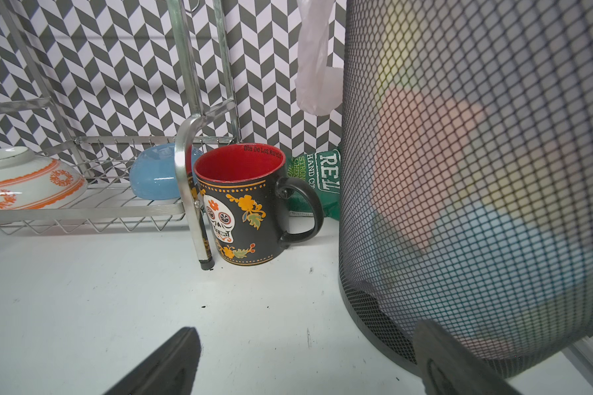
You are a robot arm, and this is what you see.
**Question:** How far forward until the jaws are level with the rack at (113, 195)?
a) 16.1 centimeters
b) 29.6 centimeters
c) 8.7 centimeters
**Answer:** b

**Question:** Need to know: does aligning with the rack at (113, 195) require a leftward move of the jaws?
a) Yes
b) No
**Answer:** a

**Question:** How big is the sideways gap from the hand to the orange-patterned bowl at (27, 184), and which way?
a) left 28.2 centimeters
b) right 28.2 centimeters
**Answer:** a

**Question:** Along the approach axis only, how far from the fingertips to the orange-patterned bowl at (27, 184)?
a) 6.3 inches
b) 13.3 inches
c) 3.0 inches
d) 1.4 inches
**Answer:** a

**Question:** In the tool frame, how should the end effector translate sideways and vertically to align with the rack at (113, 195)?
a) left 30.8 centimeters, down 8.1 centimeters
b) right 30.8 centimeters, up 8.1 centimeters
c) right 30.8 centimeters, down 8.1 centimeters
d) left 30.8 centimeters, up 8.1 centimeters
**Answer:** a

